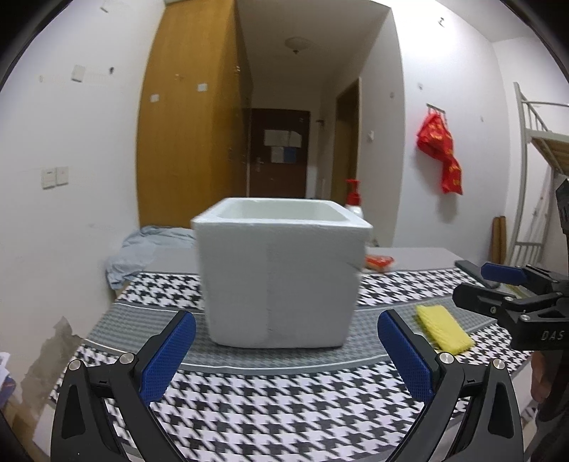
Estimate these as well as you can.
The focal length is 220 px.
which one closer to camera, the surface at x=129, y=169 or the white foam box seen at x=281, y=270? the white foam box seen at x=281, y=270
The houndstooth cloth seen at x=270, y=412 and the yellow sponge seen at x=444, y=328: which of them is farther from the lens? the yellow sponge
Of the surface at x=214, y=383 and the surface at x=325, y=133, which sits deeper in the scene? the surface at x=325, y=133
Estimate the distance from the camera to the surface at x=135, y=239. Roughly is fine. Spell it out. one thousand two hundred thirteen millimetres
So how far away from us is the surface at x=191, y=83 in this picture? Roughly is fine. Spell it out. one thousand sixty millimetres
